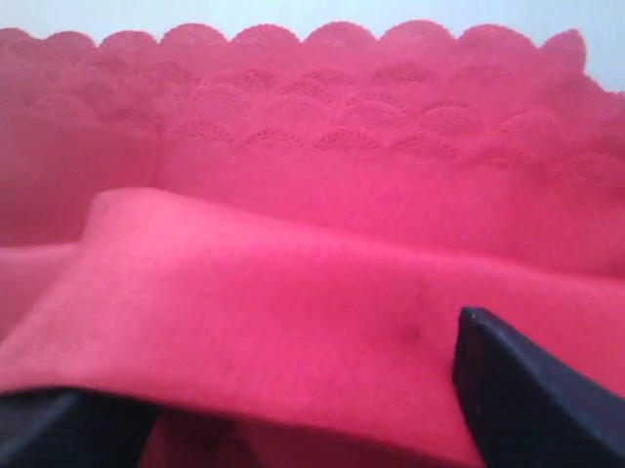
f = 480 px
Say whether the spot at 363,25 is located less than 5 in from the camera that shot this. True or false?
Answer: False
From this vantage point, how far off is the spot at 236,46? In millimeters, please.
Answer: The depth is 245 mm.
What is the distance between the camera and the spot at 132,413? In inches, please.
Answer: Somewhere near 4 in.
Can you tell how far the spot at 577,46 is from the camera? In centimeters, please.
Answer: It's about 23 cm away.
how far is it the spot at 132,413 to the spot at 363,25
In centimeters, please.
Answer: About 20 cm, straight-line.
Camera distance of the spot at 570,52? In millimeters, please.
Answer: Depth: 226 mm.
